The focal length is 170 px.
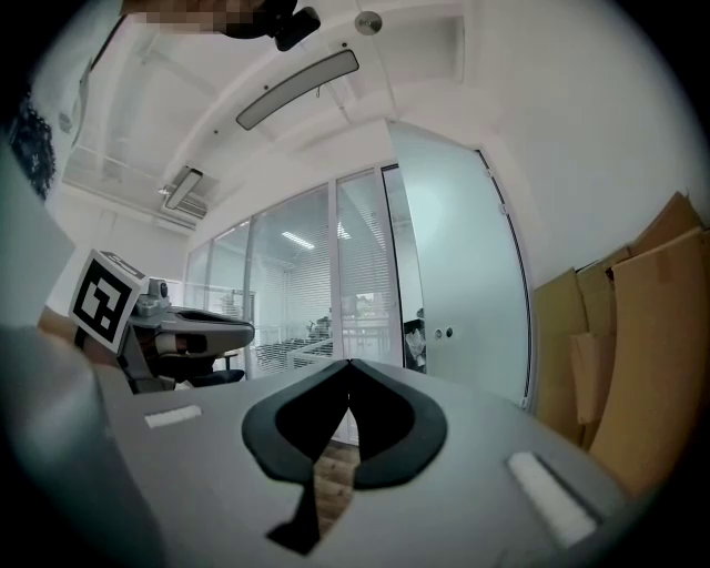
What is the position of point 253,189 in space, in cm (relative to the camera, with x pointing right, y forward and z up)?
(-133.5, 185.9, 118.4)

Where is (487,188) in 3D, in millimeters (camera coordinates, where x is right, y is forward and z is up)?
(923, 898, 632)

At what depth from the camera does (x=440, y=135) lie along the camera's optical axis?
34.48 inches

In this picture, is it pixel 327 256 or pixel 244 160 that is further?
pixel 244 160

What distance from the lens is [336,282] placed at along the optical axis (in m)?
1.22

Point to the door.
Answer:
(459, 277)

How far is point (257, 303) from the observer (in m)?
1.50

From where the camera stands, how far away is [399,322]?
1.03m

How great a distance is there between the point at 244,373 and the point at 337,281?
56.13 inches

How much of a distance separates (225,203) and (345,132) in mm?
2071

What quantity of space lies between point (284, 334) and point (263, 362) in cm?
41.6

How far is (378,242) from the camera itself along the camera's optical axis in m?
1.17

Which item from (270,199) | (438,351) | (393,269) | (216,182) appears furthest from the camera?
(216,182)

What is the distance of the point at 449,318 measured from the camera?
597 mm

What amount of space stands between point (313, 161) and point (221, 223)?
1.69m

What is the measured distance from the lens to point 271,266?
149.8 centimetres

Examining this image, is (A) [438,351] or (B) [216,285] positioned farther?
(B) [216,285]

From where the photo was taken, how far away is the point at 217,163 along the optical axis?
211.7 centimetres
